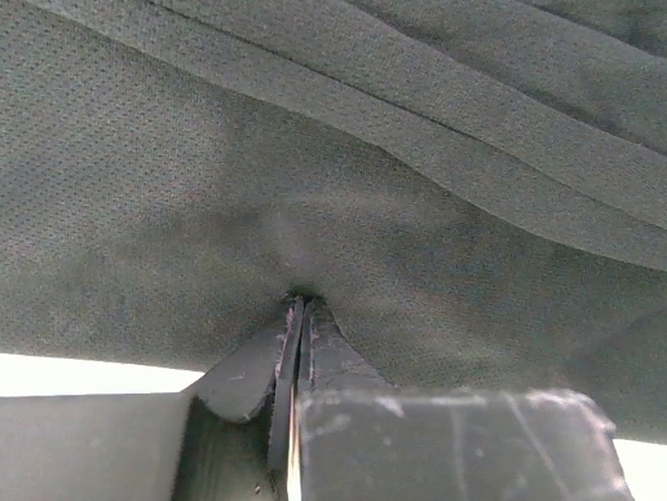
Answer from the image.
**Question:** Work out how far the spot at pixel (x=565, y=36) is from the camera's viewpoint. Use millimeters. Number only.
**Answer:** 123

**Question:** Distance of the spot at pixel (x=330, y=39) from the lens? Use millimeters. Number only.
**Answer:** 111

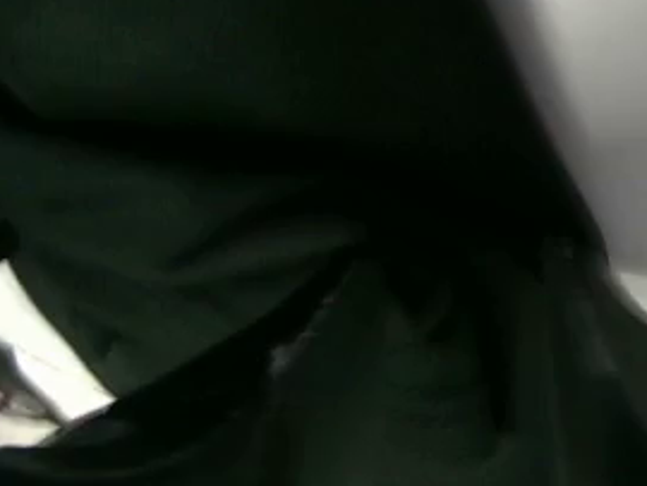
**Question:** Work out how far the spot at pixel (x=245, y=278) is from the camera's viewpoint. Use millimeters. Number only.
**Answer:** 196

**Question:** Distance of the spot at pixel (x=403, y=317) from the lens? Use millimeters. Number only.
**Answer:** 172

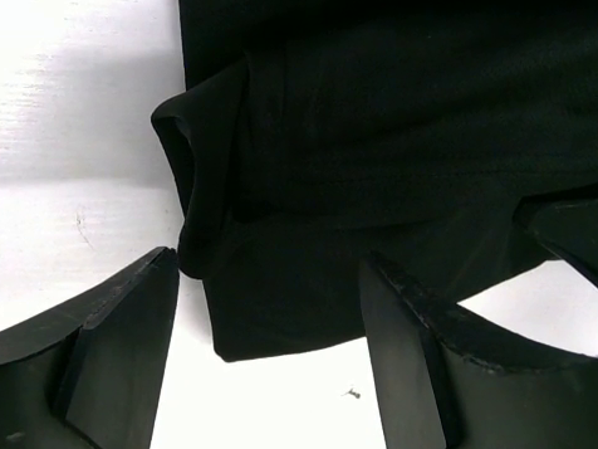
**Question:** Work out how far the spot at pixel (x=317, y=167) is from the camera's viewpoint. Use millimeters. Number only.
**Answer:** 158

**Question:** Distance of the spot at pixel (x=555, y=38) from the lens? Use millimeters. Number only.
**Answer:** 151

